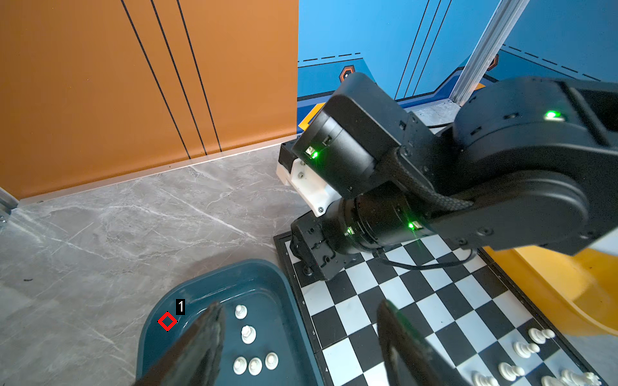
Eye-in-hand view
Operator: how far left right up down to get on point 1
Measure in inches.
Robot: left: 6.3 inches / down: 6.4 inches
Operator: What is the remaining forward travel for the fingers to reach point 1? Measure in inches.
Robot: 4.2 inches
